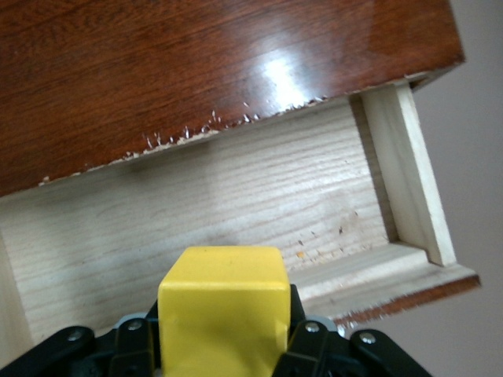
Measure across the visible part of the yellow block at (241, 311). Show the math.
Actual size ≈ 4.8 cm
Edge pixels: (159, 311), (289, 311)
Apparent size = 289 - 159 = 130 px
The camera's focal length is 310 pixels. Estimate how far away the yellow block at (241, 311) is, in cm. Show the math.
Distance from the camera = focal length · actual size / apparent size = 310 · 4.8 / 130 = 11.4 cm
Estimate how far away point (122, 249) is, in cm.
23.8
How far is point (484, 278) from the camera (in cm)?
37.7
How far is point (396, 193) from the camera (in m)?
0.233
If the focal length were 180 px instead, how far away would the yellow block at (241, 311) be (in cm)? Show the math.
Distance from the camera = focal length · actual size / apparent size = 180 · 4.8 / 130 = 6.6 cm
